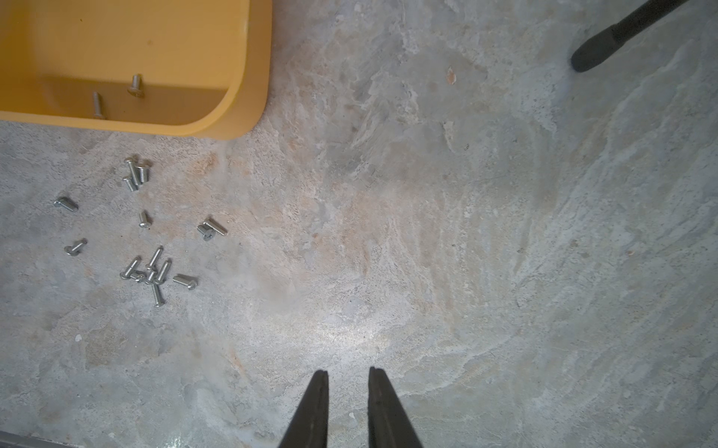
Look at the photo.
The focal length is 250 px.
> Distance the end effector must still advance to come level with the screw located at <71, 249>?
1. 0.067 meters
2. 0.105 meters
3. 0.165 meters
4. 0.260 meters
3.
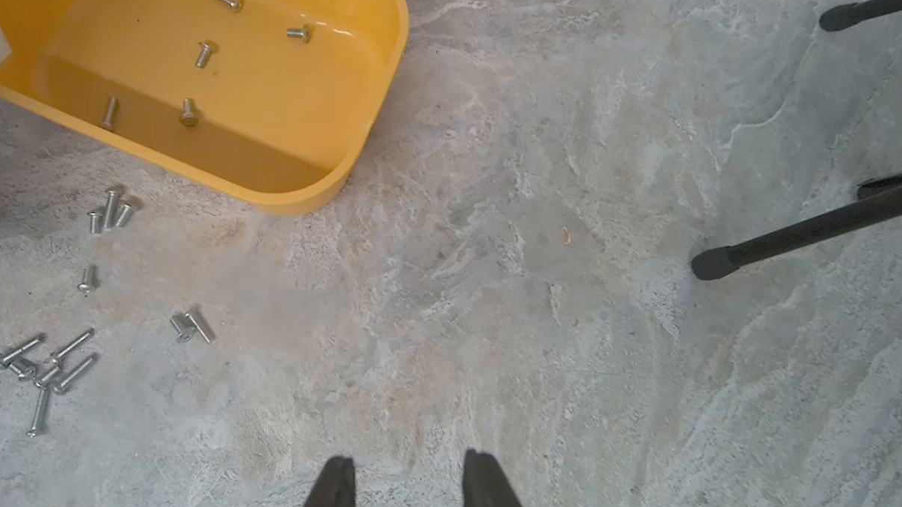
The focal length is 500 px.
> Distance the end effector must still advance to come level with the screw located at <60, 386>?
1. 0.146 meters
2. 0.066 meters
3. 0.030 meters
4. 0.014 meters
1.
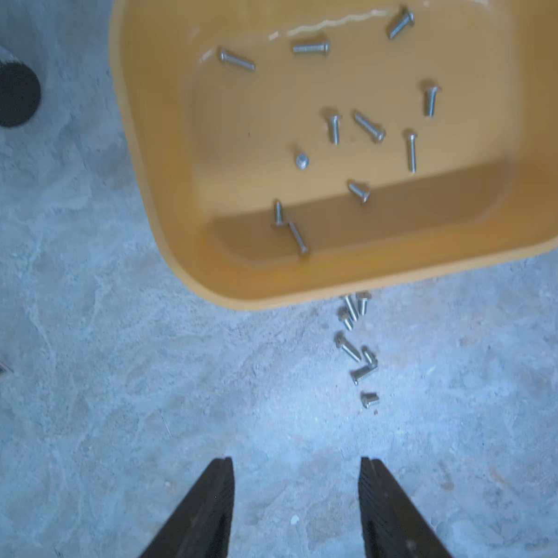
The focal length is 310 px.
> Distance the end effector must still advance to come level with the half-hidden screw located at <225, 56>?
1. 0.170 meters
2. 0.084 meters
1.
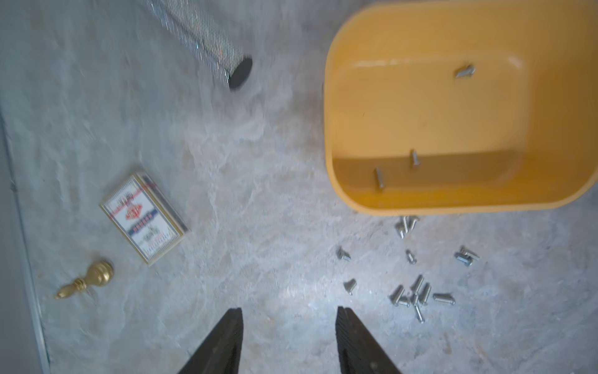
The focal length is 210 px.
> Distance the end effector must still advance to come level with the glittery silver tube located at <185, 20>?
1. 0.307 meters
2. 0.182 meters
2.
